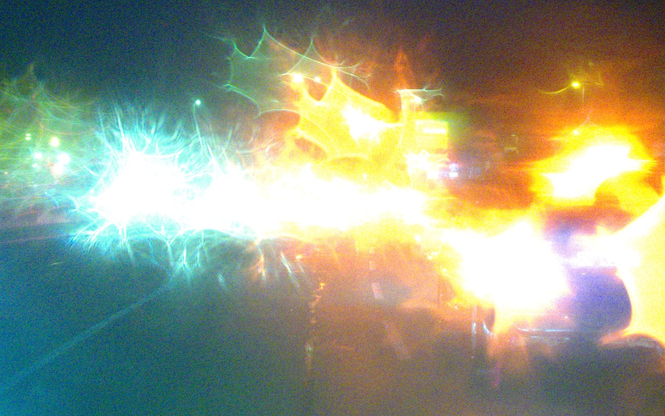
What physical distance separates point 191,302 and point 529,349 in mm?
7346

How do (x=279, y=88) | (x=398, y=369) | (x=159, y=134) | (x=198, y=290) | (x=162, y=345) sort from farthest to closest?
(x=279, y=88)
(x=159, y=134)
(x=198, y=290)
(x=162, y=345)
(x=398, y=369)

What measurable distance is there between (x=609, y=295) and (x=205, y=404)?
3.01 meters

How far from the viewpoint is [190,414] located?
841cm

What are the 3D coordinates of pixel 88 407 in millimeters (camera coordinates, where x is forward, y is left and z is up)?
(8613, 1662, -1345)

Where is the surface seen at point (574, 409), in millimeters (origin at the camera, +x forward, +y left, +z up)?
(8998, -1719, -1416)

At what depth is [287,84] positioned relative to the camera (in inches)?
2521

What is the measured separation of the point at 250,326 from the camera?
528 inches

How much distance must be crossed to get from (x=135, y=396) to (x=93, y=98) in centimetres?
5105

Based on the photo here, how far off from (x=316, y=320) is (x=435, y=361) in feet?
13.0

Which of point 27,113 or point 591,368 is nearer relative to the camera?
point 591,368

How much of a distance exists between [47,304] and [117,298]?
1028mm

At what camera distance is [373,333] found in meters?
13.1

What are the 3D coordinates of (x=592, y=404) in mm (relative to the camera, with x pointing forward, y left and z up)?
(9034, -1852, -1388)

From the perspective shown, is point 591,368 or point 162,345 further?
point 162,345

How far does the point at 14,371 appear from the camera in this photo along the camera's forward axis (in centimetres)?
1022

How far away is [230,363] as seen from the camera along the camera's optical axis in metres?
10.9

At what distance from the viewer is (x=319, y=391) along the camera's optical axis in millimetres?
9537

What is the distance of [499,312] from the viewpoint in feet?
30.4

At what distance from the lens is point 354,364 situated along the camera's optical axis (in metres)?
10.9

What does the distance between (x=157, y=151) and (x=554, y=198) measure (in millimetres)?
44656

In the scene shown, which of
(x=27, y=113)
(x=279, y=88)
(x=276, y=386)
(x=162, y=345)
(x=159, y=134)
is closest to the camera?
(x=276, y=386)
